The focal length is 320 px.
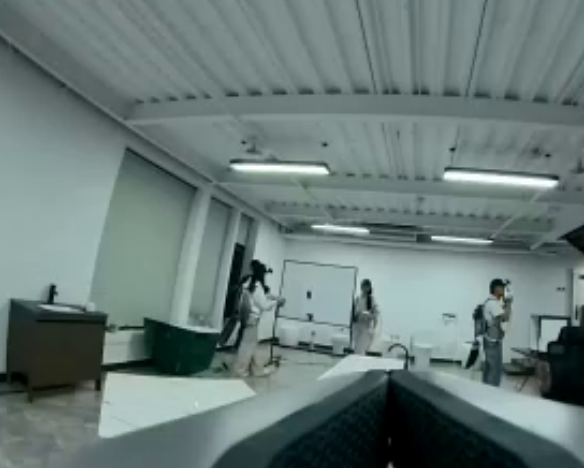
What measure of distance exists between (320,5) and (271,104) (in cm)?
53.3

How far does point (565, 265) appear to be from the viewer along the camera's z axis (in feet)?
6.064

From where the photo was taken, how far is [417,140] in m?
1.379

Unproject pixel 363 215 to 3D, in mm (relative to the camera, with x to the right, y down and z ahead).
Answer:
(491, -126, 2207)

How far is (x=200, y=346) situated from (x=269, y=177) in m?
1.183

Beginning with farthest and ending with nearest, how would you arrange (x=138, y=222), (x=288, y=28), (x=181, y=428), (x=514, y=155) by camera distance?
(x=138, y=222) → (x=514, y=155) → (x=288, y=28) → (x=181, y=428)

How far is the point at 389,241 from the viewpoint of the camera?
7.612 ft

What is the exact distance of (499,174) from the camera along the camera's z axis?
48.44 inches

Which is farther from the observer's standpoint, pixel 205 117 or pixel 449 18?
pixel 205 117

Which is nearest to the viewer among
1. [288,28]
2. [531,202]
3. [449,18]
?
[449,18]

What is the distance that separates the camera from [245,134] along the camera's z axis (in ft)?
5.626

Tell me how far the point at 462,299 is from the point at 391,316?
54.3 cm

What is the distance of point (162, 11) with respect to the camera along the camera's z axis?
37.60 inches

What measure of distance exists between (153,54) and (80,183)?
2.449 ft

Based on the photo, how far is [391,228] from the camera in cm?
220.3

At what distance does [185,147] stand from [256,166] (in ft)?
1.905

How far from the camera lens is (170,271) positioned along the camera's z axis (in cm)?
228.9

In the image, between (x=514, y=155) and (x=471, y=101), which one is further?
(x=514, y=155)

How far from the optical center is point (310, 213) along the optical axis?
2.330m

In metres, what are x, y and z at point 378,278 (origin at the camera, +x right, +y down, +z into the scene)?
(0.627, 0.330, 2.313)

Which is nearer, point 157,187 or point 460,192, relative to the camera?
point 460,192

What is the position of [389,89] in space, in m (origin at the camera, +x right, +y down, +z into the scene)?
(0.341, -0.539, 1.091)

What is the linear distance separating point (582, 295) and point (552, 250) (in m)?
0.429
